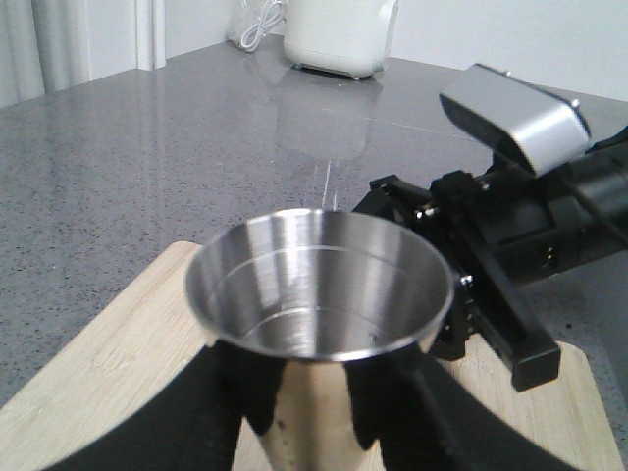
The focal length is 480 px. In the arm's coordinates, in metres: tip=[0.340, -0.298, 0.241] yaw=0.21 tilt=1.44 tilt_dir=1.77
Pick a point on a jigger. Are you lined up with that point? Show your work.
Jigger: pixel (304, 296)
Spot straight below the gripper: (312, 353)
Gap right in the image: about -0.003 m
Gap up in the image: about 0.003 m
Image right, in the arm's axes = (cos(yaw), sin(yaw)) = (cos(0.21), sin(0.21)) = (0.978, 0.208)
Image up, in the arm's axes = (-sin(yaw), cos(yaw)) = (-0.208, 0.978)
Move = gap right * image right + gap up * image up = -0.003 * (0.978, 0.208) + 0.003 * (-0.208, 0.978) = (-0.004, 0.002) m
New position = tip + move = (0.340, -0.298) + (-0.004, 0.002) = (0.336, -0.296) m
Length of the move = sqrt((-0.004)^2 + 0.002^2) = 0.004 m
Lined up (within 0.02 m)? 0.004 < 0.02, so yes
